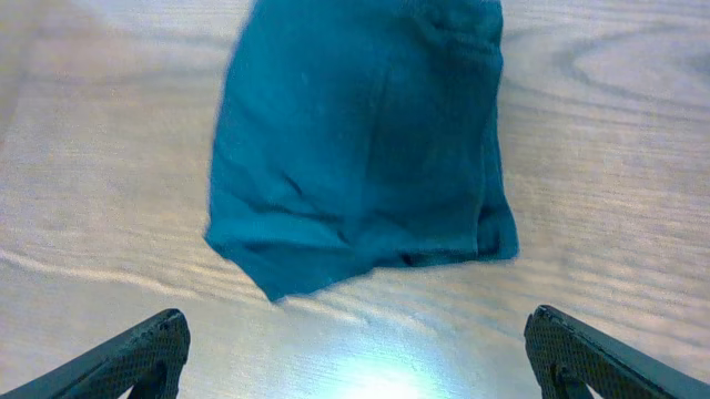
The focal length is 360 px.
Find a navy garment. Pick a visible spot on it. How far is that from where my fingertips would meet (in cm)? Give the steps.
Where the fingertips would meet: pixel (354, 328), depth ~ 9.5 cm
Navy garment: pixel (356, 183), depth ~ 30.6 cm
Ahead = object depth - fingertip depth = 30.6 - 9.5 = 21.1 cm
Right of the fingertips ~ 0.0 cm
Down from the fingertips ~ -4.8 cm
Total distance = sqrt(ahead**2 + right**2 + down**2) = sqrt(21.1**2 + 0.0**2 + (-4.8)**2) = 21.6 cm
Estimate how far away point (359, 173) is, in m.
0.31
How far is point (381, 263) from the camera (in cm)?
29.7
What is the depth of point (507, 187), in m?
0.31
